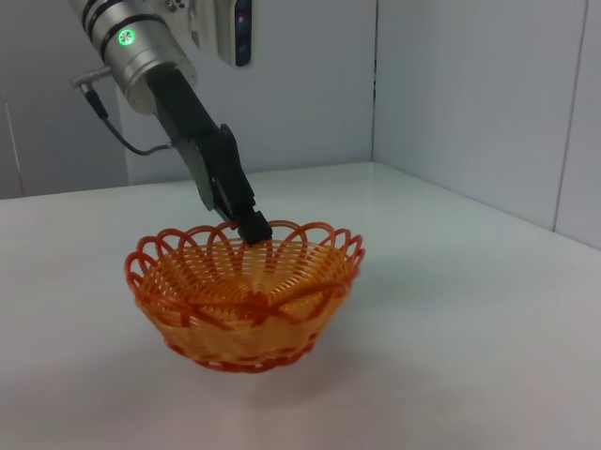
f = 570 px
Camera-to-point (514,138) range, in cm?

66.2cm, roughly.

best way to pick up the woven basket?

Pinch it gently by the rim and keep it level so the thin plastic doesn't bend.

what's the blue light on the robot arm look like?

It's green, a small round glow.

please estimate depth for the grey wall at (470,84)
Use cm.

That's 72.0cm.

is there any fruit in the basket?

No, I don't see any fruit in it.

